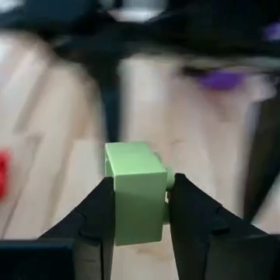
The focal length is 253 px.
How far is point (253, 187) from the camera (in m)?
0.13
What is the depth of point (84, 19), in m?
0.11
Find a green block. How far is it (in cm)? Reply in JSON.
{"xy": [135, 191], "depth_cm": 8.9}
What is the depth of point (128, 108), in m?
0.40
